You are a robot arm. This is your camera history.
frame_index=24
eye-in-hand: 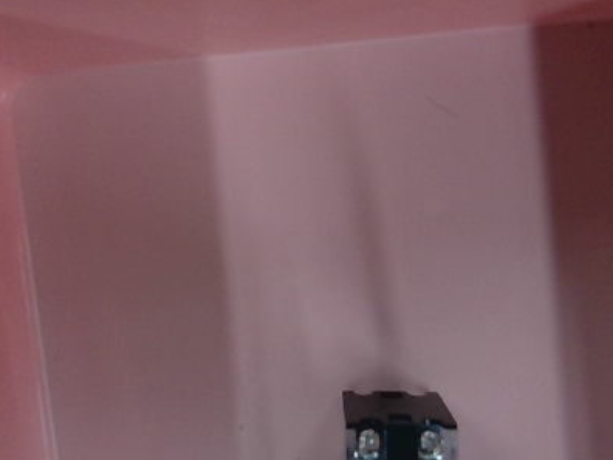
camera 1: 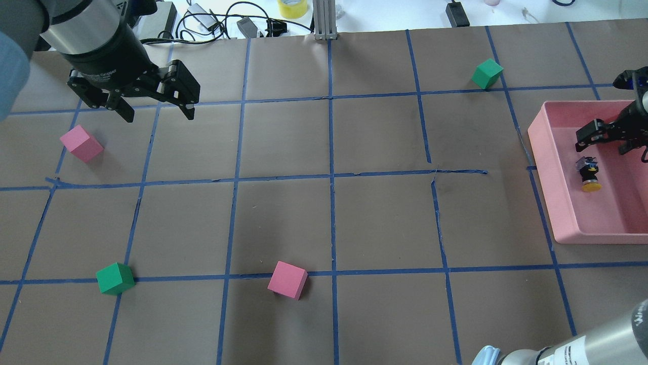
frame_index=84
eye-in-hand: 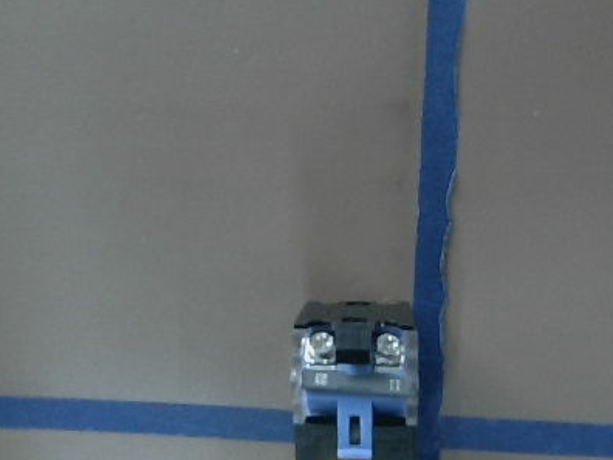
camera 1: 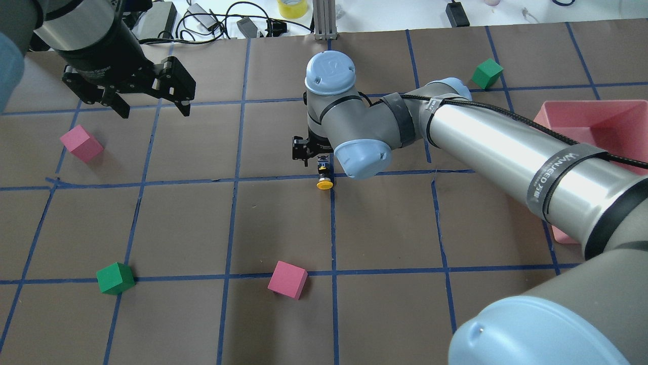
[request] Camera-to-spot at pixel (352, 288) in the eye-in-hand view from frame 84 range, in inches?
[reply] 8.0 inches
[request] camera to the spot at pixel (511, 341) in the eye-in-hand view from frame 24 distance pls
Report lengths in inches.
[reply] 8.5 inches
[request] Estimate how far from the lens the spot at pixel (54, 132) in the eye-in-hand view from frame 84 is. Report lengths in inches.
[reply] 8.1 inches
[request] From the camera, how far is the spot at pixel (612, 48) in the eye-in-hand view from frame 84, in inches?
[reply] 7.5 inches
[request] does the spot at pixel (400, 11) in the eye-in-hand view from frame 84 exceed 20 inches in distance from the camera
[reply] no
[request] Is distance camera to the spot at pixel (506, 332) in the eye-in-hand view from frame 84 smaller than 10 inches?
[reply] yes
